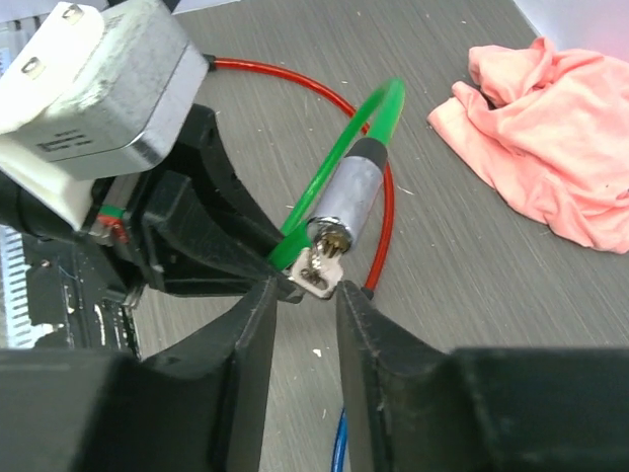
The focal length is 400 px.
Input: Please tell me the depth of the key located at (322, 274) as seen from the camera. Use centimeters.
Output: Approximately 14.7 centimeters
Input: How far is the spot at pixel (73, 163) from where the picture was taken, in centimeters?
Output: Approximately 10.7 centimeters
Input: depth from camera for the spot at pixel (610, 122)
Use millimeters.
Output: Approximately 493 millimeters
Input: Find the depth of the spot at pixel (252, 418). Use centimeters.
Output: Approximately 8.9 centimeters
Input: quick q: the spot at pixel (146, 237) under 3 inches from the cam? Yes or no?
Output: No
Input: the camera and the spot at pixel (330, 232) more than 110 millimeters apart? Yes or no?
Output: Yes
